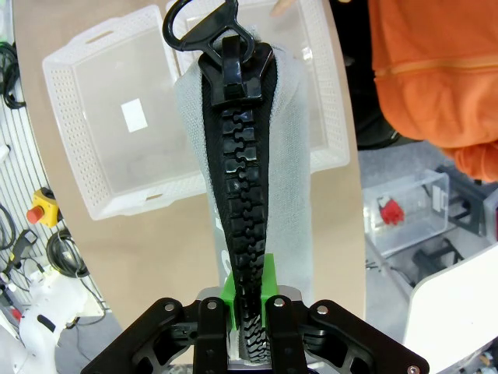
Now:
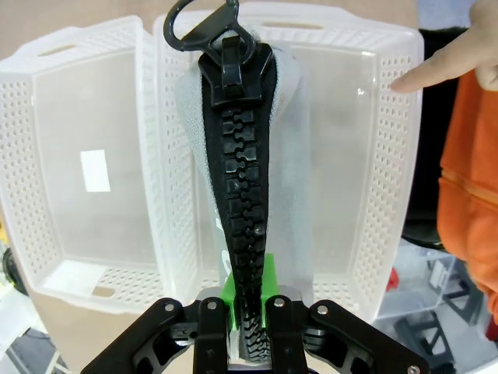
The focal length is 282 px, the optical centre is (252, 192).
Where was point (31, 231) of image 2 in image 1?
[87, 174]
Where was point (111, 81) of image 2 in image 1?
[137, 53]
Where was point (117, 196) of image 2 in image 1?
[154, 129]
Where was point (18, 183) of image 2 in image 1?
[74, 138]
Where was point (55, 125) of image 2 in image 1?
[98, 93]
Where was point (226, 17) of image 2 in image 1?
moved
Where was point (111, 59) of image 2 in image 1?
[134, 40]
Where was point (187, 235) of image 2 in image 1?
hidden
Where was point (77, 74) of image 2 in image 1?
[110, 55]
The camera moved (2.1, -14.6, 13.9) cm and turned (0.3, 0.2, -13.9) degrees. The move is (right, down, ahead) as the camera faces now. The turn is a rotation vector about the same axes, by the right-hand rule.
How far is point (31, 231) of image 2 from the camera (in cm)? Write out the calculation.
Match in image 1: (87, 174)
Lens distortion: too large to triangulate
Depth ≈ 28.6 cm
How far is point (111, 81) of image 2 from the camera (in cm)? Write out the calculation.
Match in image 1: (137, 53)
Lens distortion: too large to triangulate
Depth ≈ 26.3 cm
